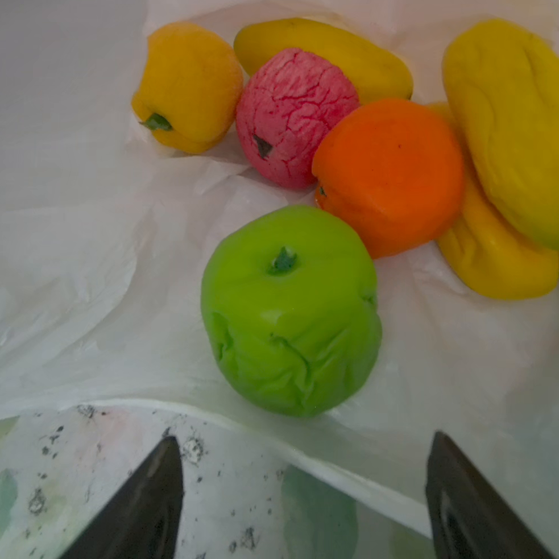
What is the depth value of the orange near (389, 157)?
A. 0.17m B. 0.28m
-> A.
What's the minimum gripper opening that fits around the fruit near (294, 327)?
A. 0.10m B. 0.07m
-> B.
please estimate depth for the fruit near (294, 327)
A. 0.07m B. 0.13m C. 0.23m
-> B.
